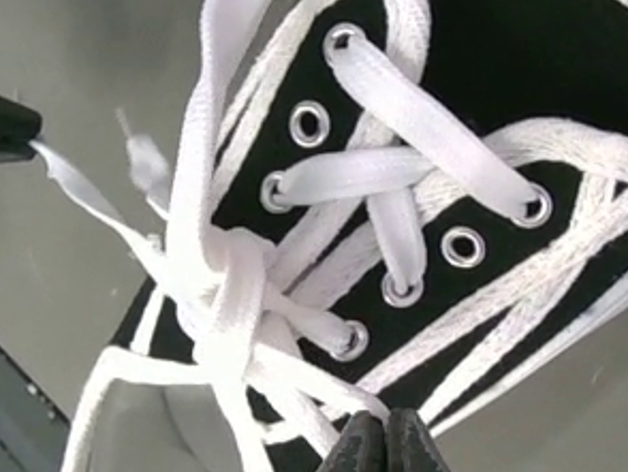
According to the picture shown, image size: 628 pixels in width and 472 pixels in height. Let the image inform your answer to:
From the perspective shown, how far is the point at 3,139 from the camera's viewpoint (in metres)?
0.24

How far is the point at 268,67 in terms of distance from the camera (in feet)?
0.55

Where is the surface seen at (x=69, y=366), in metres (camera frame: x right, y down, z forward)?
(-0.107, 0.058, 0.379)

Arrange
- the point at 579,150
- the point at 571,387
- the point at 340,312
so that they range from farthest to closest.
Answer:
the point at 571,387 > the point at 340,312 > the point at 579,150

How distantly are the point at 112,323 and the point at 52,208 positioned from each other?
5.0cm

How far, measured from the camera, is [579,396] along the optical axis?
21.2cm

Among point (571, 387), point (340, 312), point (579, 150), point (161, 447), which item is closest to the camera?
point (579, 150)

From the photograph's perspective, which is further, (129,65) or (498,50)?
(129,65)

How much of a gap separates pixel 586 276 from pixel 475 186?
0.03 metres

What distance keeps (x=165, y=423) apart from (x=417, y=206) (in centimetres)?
13.6

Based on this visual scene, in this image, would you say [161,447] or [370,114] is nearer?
[370,114]

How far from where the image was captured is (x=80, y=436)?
21.7cm

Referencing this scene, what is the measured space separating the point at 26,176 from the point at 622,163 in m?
0.26

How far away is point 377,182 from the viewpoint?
6.11 inches

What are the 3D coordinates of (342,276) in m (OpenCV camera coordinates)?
(0.006, 0.008, 0.161)

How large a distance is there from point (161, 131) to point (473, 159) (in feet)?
0.50

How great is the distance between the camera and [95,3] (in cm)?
27.3

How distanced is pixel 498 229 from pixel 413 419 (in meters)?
0.04

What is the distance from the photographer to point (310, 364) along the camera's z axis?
0.534 feet

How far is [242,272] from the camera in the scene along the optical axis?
0.502 ft

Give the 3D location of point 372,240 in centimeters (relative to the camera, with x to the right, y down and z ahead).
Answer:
(1.1, 0.1, 16.0)

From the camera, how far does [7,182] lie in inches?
13.74

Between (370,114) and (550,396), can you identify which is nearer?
(370,114)
